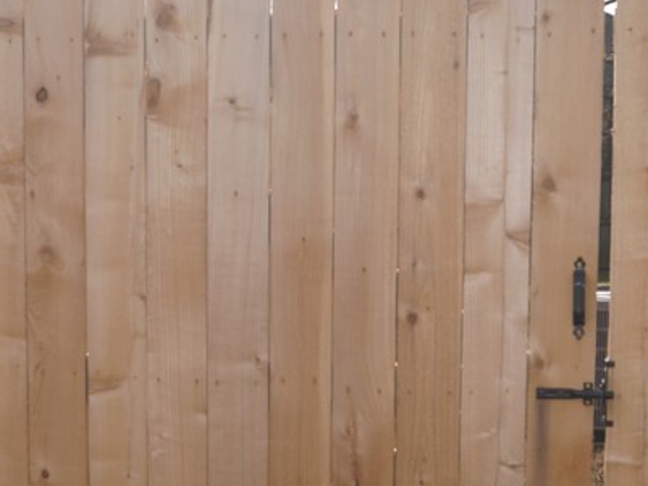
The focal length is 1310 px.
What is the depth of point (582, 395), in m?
2.75
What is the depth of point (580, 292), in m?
2.75
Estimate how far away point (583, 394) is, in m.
2.75
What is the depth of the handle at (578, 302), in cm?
276.0
